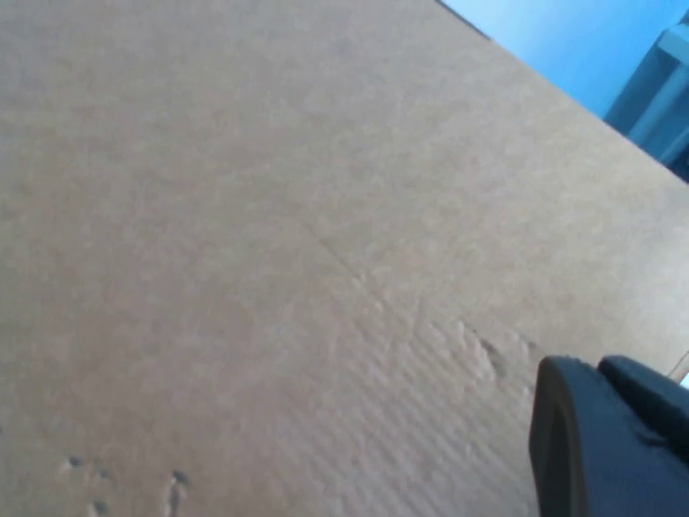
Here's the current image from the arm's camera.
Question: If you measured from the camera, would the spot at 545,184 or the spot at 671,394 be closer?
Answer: the spot at 671,394

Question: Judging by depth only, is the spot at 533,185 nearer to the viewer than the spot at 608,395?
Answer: no

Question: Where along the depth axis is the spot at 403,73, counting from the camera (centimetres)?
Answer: 27.3 centimetres

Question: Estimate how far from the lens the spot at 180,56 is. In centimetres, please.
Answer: 24.1 centimetres

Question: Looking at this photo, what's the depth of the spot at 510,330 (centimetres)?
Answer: 19.7 centimetres

